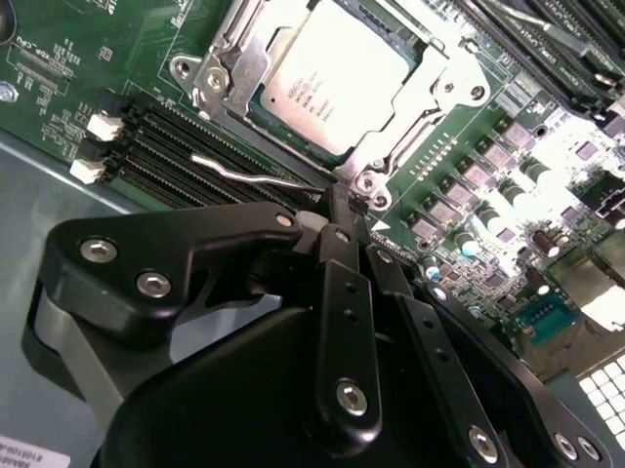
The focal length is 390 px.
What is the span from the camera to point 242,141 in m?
0.154

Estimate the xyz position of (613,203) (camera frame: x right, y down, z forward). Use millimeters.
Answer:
(123, -12, 156)

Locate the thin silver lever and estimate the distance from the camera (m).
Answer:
[256,179], 0.160 m

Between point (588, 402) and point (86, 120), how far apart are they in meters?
0.241

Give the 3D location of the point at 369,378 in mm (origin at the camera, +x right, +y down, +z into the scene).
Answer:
(10, 26, 69)

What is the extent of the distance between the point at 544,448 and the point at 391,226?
0.361ft

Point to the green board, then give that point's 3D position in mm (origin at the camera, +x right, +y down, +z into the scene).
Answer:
(88,50), at (-81, -66, 138)

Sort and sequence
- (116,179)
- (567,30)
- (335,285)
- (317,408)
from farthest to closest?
(116,179)
(567,30)
(335,285)
(317,408)

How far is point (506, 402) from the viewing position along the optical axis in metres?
0.090

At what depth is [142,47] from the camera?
0.137 m

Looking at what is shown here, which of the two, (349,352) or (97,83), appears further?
(97,83)

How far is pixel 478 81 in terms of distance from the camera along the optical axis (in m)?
0.140

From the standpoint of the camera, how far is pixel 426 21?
0.130 metres

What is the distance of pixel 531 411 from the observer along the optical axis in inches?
3.28

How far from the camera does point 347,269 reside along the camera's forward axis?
3.96 inches

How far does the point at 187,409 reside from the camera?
58 mm

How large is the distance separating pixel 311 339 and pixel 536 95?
5.15 inches

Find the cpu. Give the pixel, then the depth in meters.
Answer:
(338, 74), 0.134 meters

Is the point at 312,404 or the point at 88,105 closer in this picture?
the point at 312,404

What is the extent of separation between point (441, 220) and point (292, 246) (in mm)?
83

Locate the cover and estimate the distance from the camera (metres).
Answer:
[403, 115], 0.143 metres
